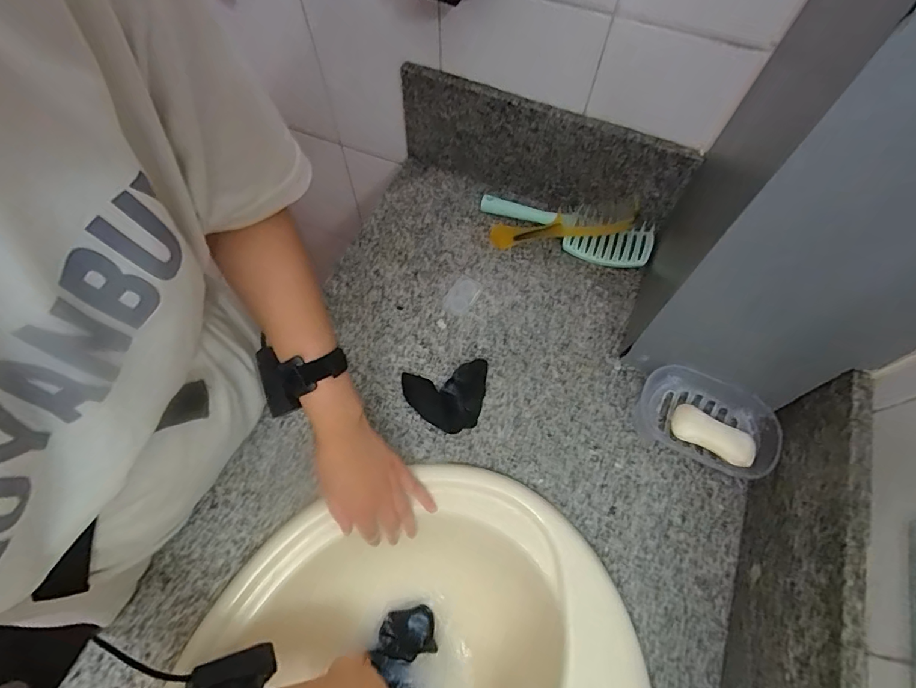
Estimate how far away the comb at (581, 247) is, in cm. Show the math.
Edge pixels: (479, 209), (654, 242)
Physical size: about 26.4 cm
Size in the image = sqrt((654 - 479)^2 + (242 - 209)^2) = 178 px
Focal length: about 450 px
Depth = focal length * physical size / size in the image = 450 * 26.4 / 178 = 66.7 cm
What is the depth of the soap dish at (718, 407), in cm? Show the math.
Edge pixels: (640, 392), (781, 450)
Physical size: about 18.0 cm
Size in the image = sqrt((781 - 640)^2 + (450 - 392)^2) = 152 px
Depth = focal length * physical size / size in the image = 450 * 18.0 / 152 = 53.3 cm
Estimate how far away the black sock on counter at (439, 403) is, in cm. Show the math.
Edge pixels: (402, 390), (486, 390)
Physical size: about 10.4 cm
Size in the image = 486 - 402 = 84 px
Depth = focal length * physical size / size in the image = 450 * 10.4 / 84 = 55.7 cm
